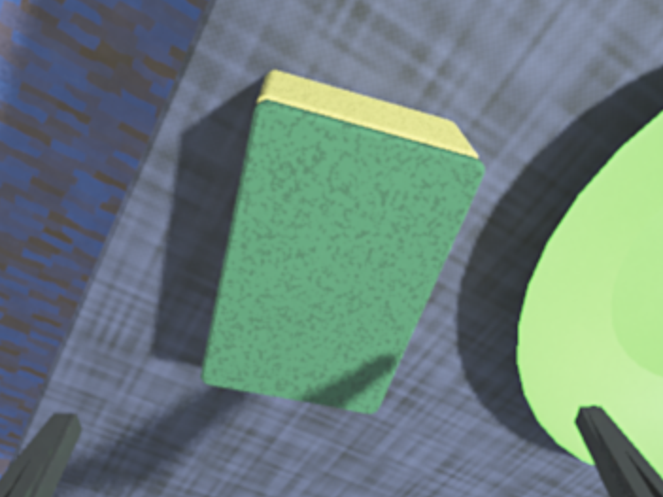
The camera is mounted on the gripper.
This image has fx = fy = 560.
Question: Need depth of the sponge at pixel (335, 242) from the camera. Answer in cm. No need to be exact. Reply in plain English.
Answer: The sponge at pixel (335, 242) sits 15 centimeters from the camera.

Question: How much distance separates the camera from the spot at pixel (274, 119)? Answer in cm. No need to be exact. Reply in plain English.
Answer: Along the camera's viewing axis, the spot at pixel (274, 119) is 14 centimeters out.

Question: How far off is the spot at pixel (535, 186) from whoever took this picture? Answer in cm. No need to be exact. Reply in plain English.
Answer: The camera is separated from the spot at pixel (535, 186) by 19 centimeters.

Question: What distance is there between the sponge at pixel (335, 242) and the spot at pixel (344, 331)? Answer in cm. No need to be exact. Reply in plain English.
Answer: The 3D distance between the sponge at pixel (335, 242) and the spot at pixel (344, 331) comes to 3 centimeters.

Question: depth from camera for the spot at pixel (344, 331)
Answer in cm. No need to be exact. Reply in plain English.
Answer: The camera depth at the spot at pixel (344, 331) is 17 centimeters.

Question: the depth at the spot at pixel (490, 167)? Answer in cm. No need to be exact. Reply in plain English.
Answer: The photo places the spot at pixel (490, 167) at a depth of 18 centimeters.

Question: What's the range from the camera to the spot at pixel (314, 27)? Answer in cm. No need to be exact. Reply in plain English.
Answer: From where the picture was taken, the spot at pixel (314, 27) is about 16 centimeters away.

